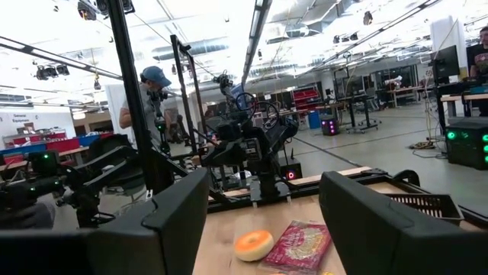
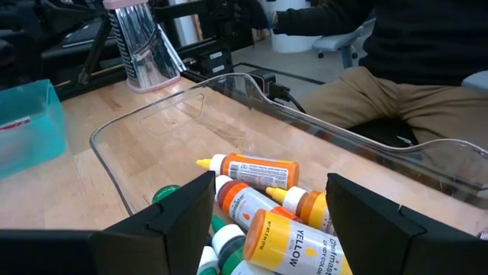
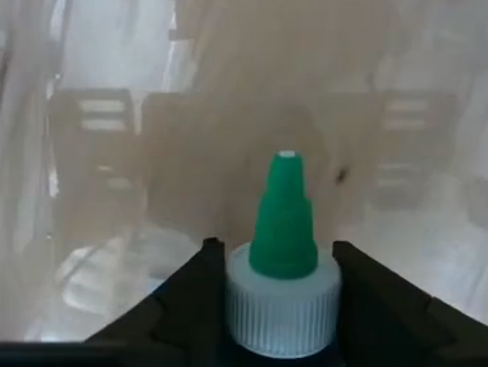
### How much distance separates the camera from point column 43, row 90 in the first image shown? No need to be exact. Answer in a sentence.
It's roughly 4.9 metres from the lens.

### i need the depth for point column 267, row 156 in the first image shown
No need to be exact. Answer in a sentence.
It's roughly 0.7 metres from the lens.

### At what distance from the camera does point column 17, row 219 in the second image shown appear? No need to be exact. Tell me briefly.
Roughly 0.3 metres from the viewpoint.

